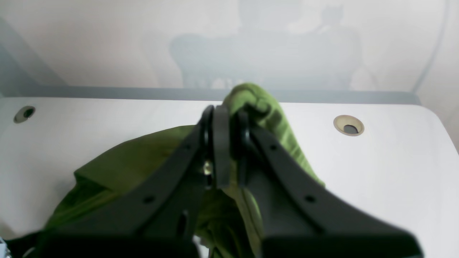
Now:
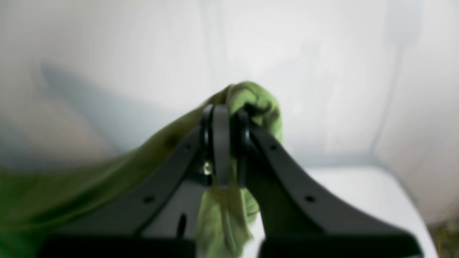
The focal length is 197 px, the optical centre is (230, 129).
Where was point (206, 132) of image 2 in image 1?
on the gripper
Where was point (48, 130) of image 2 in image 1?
[53, 50]
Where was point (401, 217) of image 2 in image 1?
[443, 158]
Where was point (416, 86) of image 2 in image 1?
out of view
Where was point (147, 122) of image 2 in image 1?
[161, 43]
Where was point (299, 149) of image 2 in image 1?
[328, 89]
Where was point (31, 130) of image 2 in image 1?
[35, 48]
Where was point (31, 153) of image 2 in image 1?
[37, 78]
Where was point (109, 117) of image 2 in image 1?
[118, 35]
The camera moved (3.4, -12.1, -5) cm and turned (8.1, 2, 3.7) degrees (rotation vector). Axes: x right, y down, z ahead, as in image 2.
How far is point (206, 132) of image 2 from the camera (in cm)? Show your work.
In image 1: it moves with the camera, so can't triangulate
Estimated depth ≈ 9.6 cm
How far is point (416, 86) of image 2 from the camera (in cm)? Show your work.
In image 1: out of view, so can't triangulate
Estimated depth ≈ 51.3 cm
